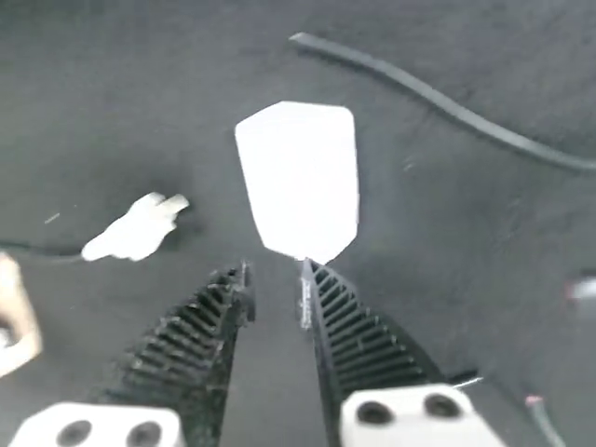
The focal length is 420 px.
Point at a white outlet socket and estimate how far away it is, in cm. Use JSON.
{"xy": [298, 176], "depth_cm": 15.5}
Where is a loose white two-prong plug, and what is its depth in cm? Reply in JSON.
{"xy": [134, 228], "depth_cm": 17.6}
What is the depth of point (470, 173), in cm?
14.6
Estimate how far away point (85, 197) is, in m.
0.18
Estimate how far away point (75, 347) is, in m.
0.23
